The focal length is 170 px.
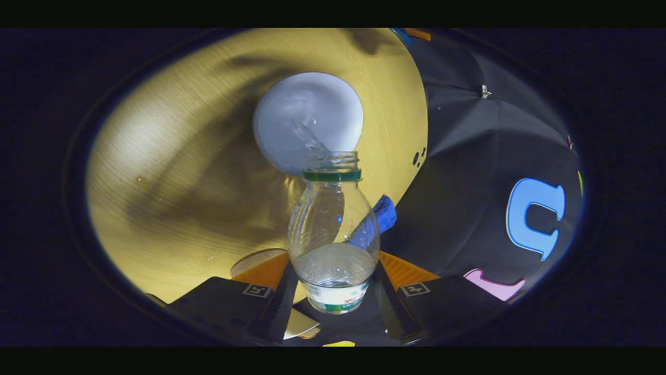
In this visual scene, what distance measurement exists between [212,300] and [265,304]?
1.12 inches

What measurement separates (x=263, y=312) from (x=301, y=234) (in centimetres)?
5.6

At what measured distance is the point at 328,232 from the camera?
9.3 centimetres

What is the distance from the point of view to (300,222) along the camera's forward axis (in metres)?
0.10

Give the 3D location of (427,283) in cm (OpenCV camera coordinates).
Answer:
(5.5, 5.0, 7.3)

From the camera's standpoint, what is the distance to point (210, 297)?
2.23 inches

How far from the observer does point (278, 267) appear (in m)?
0.11

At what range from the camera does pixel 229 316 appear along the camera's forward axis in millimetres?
47

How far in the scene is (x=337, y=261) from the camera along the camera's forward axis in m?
0.10

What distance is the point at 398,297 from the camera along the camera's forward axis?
7.1 centimetres

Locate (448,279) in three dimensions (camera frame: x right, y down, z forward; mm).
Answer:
(69, 50, 72)

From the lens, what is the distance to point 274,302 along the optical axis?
0.234 ft

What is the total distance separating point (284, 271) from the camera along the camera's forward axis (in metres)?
0.11

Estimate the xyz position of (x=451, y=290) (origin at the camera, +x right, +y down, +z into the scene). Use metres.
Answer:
(0.064, 0.052, 0.061)

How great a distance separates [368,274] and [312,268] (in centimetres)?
3.8

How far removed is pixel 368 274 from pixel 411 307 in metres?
0.05
